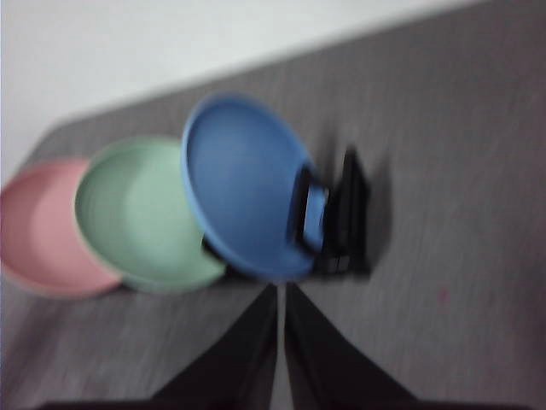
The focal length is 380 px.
### Depth of pixel (x=219, y=194) from the viewer? No need to be exact.
369 mm

### which of pixel (x=398, y=101) and pixel (x=66, y=115) does the camera see from farther away
pixel (x=66, y=115)

### Depth of pixel (x=517, y=47) from the viewer? No need to be exact.
503 mm

### What distance separates pixel (x=374, y=116) from the camera? No need to be exact.
534 mm

### Is pixel (x=517, y=383) less than 410 mm out from the lens?
yes

### What's the 3D distance pixel (x=219, y=194) to pixel (x=517, y=47)? No need to be exact.
437 mm

### From where this photo was taken, how far away is pixel (x=405, y=48)? No need to be exact.
601 mm

